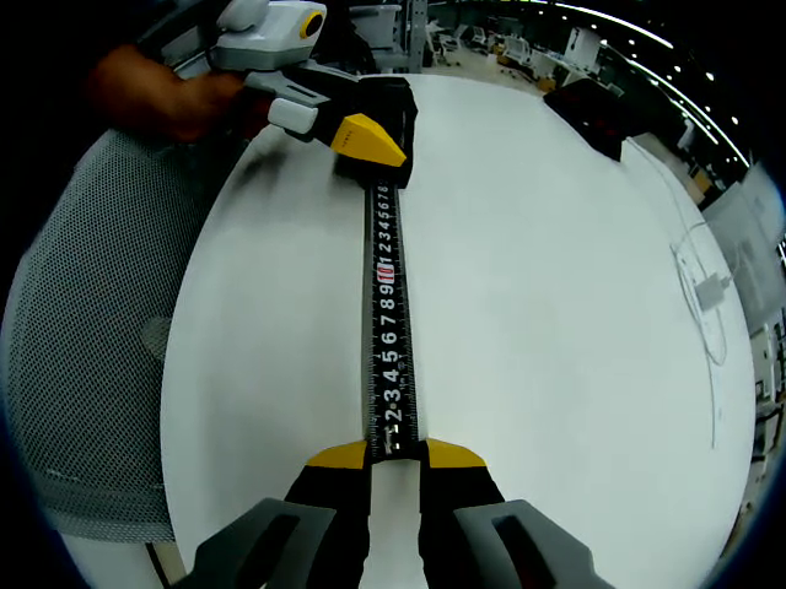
### Looking at the black tape measure, how wide is it in centimeters?
2.1

